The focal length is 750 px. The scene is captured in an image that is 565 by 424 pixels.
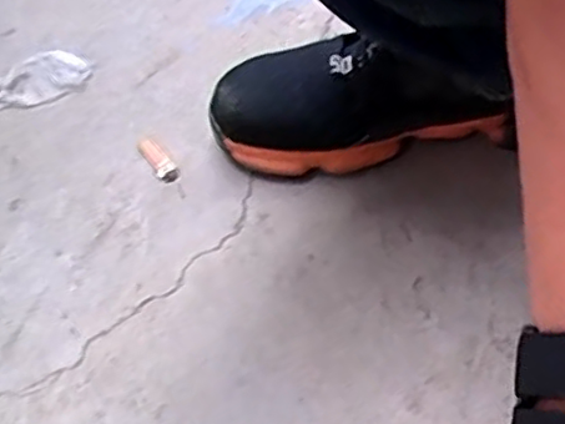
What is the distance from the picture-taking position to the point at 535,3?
259 mm

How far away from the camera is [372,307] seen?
0.49 meters

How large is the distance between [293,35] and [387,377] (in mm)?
328

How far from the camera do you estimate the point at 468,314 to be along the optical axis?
1.581 feet

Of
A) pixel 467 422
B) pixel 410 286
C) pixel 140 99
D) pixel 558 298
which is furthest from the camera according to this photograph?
pixel 140 99

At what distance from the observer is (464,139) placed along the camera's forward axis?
56.0cm

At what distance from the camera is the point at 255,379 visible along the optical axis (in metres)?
0.46

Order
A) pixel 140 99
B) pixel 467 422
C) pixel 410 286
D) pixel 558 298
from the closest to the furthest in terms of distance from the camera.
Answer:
1. pixel 558 298
2. pixel 467 422
3. pixel 410 286
4. pixel 140 99

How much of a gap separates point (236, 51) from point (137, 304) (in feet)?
0.83

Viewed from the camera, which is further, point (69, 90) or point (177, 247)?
point (69, 90)

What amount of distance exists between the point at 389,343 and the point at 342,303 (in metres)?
0.04

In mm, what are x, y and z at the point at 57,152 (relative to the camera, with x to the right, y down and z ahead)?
(-175, -46, 578)

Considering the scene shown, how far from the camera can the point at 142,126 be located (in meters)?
0.59

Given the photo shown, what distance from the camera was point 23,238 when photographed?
536mm

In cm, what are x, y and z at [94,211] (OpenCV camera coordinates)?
(-13.8, 0.0, 54.5)

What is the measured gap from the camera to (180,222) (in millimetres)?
535

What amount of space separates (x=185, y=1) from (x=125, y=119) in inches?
6.32

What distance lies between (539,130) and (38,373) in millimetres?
347

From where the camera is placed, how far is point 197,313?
49.1cm

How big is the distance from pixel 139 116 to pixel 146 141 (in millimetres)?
33

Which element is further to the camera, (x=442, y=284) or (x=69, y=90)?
(x=69, y=90)

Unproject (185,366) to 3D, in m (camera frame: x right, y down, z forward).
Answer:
(-0.061, 0.097, 0.470)

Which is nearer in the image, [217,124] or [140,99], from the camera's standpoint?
[217,124]
